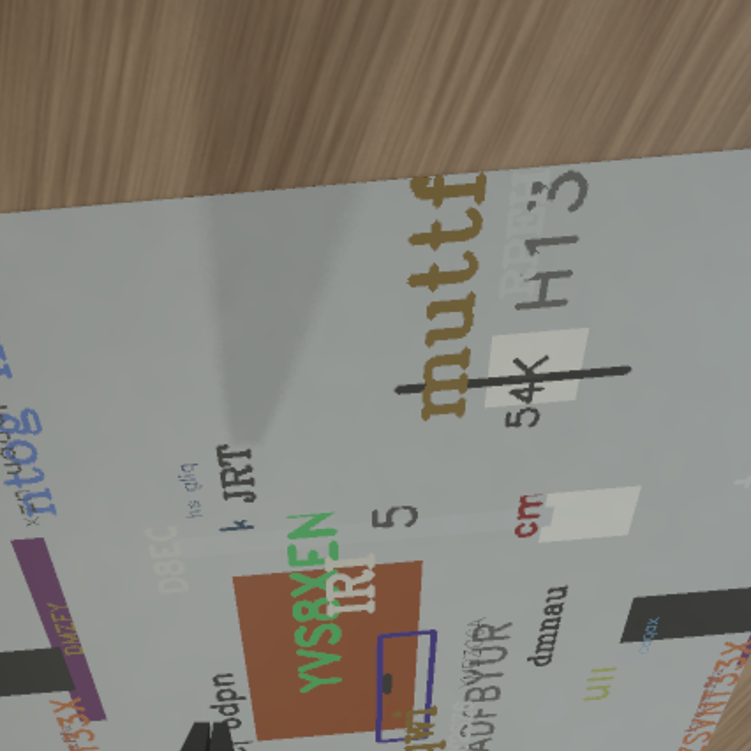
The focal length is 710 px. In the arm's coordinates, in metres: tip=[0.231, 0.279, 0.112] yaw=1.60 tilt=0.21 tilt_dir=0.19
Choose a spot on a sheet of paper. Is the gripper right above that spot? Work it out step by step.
Sheet of paper: at (263, 499)
Spot straight below the gripper: (218, 559)
Error right in the image ≈ 0.011 m
Error up in the image ≈ 0.018 m
Image right, in the arm's axes = (cos(yaw), sin(yaw)) = (cos(1.60), sin(1.60)) = (-0.029, 1.000)
Image up, in the arm's axes = (-sin(yaw), cos(yaw)) = (-1.000, -0.029)
Move = error right × image right + error up × image up = 0.011 × (-0.029, 1.000) + 0.018 × (-1.000, -0.029) = (-0.018, 0.010) m
Target = tip + move = (0.231, 0.279) + (-0.018, 0.010) = (0.213, 0.289) m
Length of the move = √((-0.018)² + 0.010²) = 0.021 m
Lined up (within 0.02 m)? 0.021 ≥ 0.02, so no
